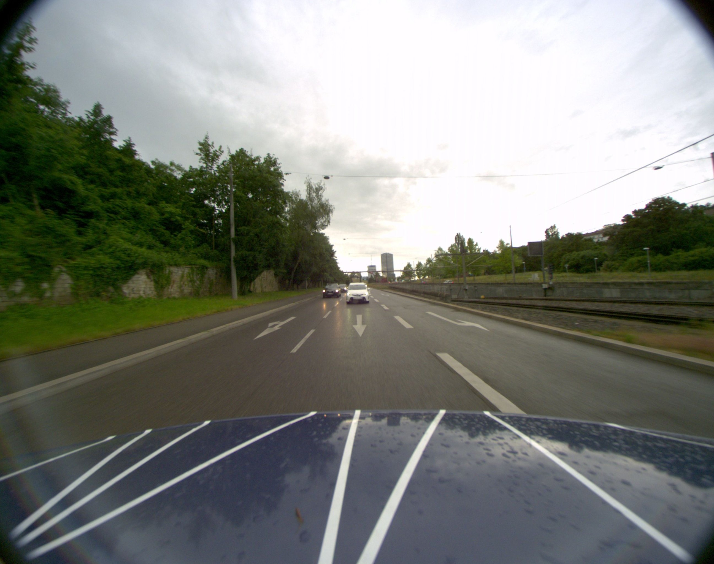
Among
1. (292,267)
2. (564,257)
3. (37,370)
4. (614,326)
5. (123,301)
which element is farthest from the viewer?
(564,257)

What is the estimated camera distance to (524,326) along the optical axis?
7861 mm

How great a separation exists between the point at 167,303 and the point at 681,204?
233 feet

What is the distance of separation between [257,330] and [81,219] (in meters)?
14.3

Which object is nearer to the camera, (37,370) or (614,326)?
(37,370)

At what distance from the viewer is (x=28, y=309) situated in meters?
8.82

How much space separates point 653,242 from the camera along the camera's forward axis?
41502mm

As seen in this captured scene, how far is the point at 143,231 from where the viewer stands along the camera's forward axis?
1783 cm

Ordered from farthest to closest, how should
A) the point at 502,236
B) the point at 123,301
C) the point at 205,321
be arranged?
the point at 502,236
the point at 123,301
the point at 205,321

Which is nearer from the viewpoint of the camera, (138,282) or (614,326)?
(614,326)

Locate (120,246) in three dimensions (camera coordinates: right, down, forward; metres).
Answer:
(-12.63, -2.03, 13.31)

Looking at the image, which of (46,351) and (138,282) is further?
(138,282)

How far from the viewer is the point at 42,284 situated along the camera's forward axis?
9787 millimetres

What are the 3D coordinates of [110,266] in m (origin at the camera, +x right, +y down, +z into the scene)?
(-12.21, -0.90, 12.37)

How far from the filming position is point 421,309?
46.5ft

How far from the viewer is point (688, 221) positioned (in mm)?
38953

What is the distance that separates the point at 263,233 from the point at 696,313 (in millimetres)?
25729

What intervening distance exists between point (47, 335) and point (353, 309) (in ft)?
39.7

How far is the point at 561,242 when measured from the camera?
7551 cm

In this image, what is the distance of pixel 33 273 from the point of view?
31.2 ft

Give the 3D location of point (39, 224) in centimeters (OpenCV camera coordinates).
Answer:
(-1368, -259, 1076)

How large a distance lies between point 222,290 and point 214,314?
37.4ft

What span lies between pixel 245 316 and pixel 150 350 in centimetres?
623
